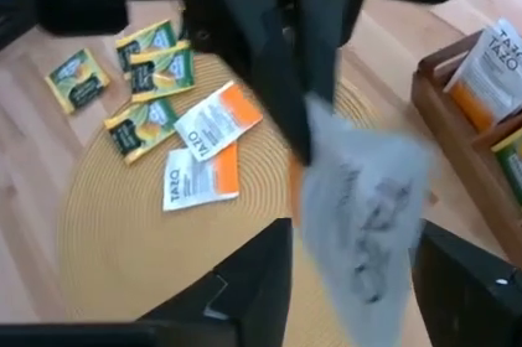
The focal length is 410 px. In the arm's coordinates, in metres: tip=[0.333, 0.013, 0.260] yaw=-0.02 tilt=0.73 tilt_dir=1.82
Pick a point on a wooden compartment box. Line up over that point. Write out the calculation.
Wooden compartment box: at (471, 171)
Where the gripper would land: (358, 239)
Gap right in the image: about 0.065 m
Gap up in the image: about 0.093 m
Image right, in the arm's axes = (cos(yaw), sin(yaw)) = (cos(-0.02), sin(-0.02)) = (1.000, -0.020)
Image up, in the arm's axes = (-sin(yaw), cos(yaw)) = (0.020, 1.000)
Move = gap right * image right + gap up * image up = 0.065 * (1.000, -0.020) + 0.093 * (0.020, 1.000) = (0.067, 0.092) m
Goal = tip + move = (0.333, 0.013) + (0.067, 0.092) = (0.400, 0.105) m
Distance to move = sqrt(0.067^2 + 0.092^2) = 0.114 m
Lined up before moving (within 0.02 m)? 0.114 >= 0.02, so no
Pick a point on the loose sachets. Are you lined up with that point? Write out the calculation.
Loose sachets: at (161, 112)
Where the gripper would land: (358, 239)
Gap right in the image: about -0.250 m
Gap up in the image: about 0.191 m
Image right, in the arm's axes = (cos(yaw), sin(yaw)) = (cos(-0.02), sin(-0.02)) = (1.000, -0.020)
Image up, in the arm's axes = (-sin(yaw), cos(yaw)) = (0.020, 1.000)
Move = gap right * image right + gap up * image up = -0.250 * (1.000, -0.020) + 0.191 * (0.020, 1.000) = (-0.246, 0.196) m
Goal = tip + move = (0.333, 0.013) + (-0.246, 0.196) = (0.087, 0.209) m
Distance to move = sqrt((-0.246)^2 + 0.196^2) = 0.315 m
Lined up (within 0.02 m)? 0.315 >= 0.02, so no
